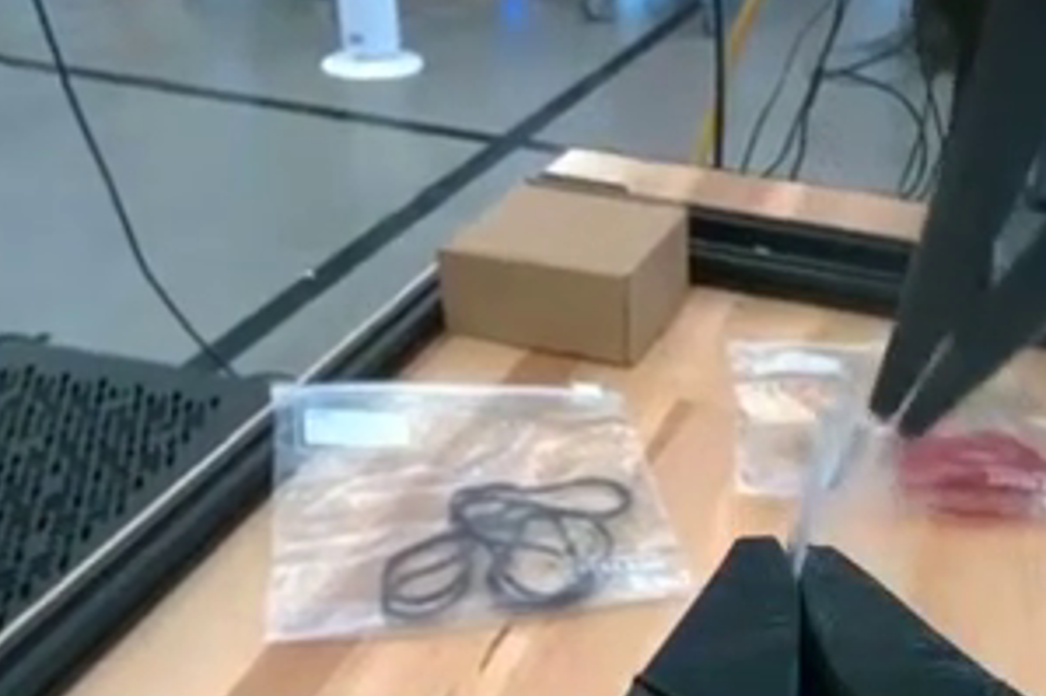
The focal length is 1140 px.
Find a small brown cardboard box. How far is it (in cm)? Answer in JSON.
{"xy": [571, 267], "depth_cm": 58.2}
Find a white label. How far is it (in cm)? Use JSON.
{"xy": [337, 428], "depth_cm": 51.2}
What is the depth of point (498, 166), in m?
2.935
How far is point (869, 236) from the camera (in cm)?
71.7
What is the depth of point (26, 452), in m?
0.759
